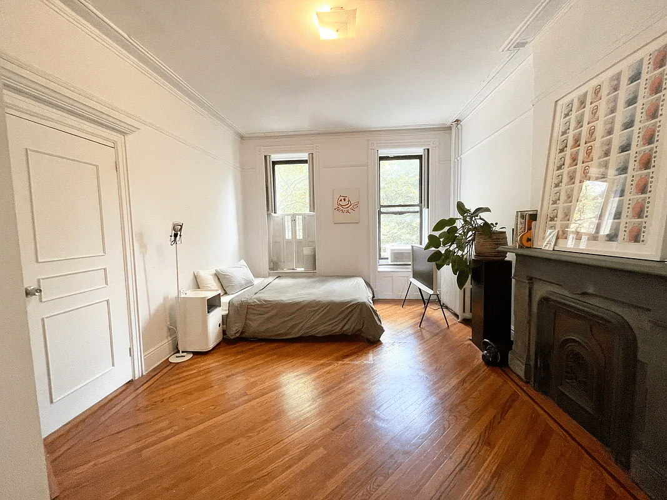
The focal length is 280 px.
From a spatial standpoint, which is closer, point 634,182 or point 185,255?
point 634,182

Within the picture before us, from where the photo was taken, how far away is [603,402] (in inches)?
62.2

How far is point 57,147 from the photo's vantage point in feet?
5.89

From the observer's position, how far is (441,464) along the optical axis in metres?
1.49

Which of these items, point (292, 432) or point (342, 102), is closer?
point (292, 432)

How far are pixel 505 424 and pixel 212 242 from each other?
355 cm

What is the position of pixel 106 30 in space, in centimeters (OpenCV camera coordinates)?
(-170, -164, 207)

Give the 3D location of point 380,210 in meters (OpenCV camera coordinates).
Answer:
(0.80, -0.68, 4.74)

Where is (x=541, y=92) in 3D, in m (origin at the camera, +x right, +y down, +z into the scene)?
(1.65, -1.25, 2.20)

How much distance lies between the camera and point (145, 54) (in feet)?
7.80

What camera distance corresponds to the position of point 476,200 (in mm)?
3559

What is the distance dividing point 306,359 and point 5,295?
7.72ft

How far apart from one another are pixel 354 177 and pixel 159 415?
3890 mm

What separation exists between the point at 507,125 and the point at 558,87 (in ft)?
2.65

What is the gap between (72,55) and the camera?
188cm

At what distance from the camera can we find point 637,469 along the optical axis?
4.42ft

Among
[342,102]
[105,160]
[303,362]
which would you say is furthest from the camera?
[342,102]

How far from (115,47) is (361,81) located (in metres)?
2.18

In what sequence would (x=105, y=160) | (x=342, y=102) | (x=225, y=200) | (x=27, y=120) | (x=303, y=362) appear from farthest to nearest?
1. (x=225, y=200)
2. (x=342, y=102)
3. (x=303, y=362)
4. (x=105, y=160)
5. (x=27, y=120)

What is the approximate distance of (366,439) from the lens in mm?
1683

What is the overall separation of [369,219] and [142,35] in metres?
3.42

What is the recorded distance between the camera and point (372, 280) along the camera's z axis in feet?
15.4

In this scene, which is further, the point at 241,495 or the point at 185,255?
the point at 185,255
